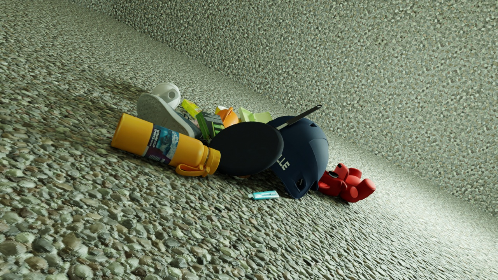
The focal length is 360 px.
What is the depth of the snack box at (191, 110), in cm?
133.8
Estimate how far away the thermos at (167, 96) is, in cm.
124.3
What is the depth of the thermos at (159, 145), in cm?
79.4
